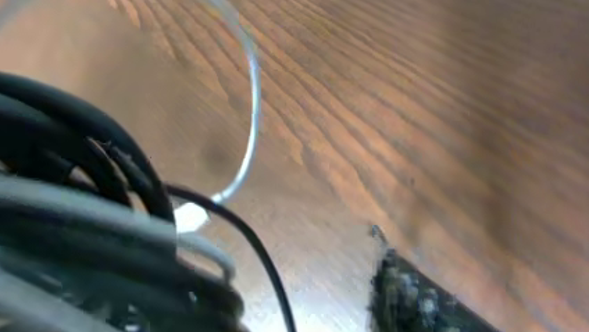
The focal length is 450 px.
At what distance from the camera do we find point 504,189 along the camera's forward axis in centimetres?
24.3

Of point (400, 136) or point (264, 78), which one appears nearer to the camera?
point (400, 136)

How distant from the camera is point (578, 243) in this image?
0.223 meters

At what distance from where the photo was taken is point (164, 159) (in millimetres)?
359

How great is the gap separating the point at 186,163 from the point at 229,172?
4.4 centimetres

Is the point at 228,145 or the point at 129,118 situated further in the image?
the point at 129,118

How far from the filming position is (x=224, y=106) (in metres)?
0.347

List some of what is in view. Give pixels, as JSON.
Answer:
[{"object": "white cord", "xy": [254, 102]}]

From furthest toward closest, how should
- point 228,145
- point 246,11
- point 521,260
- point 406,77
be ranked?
1. point 246,11
2. point 228,145
3. point 406,77
4. point 521,260

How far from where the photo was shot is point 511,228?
0.236 metres

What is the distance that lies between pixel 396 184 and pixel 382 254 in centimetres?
4.1

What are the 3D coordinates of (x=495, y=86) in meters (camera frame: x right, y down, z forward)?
(0.109, -0.044, 0.260)

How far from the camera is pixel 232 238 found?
1.005 ft

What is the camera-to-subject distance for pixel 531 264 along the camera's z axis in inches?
8.99

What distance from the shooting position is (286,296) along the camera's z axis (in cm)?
27.7

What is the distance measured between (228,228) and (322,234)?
0.228 feet

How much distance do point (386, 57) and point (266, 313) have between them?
17.7 cm

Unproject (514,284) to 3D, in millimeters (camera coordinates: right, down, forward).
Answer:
(102, 55, 229)
